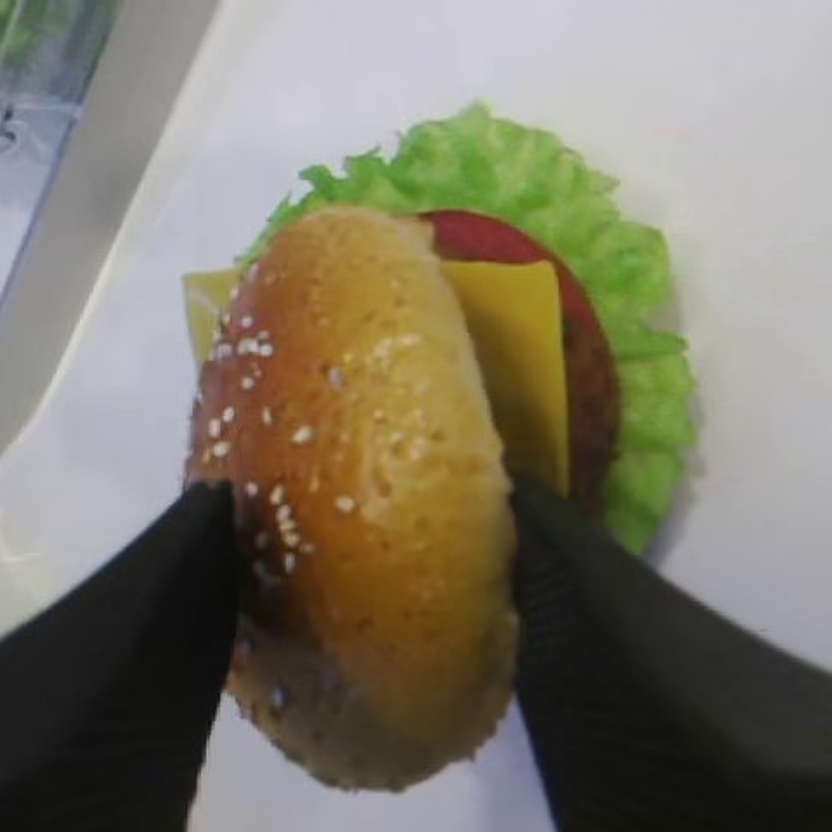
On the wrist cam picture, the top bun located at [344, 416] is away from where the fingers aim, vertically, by three centimetres up.
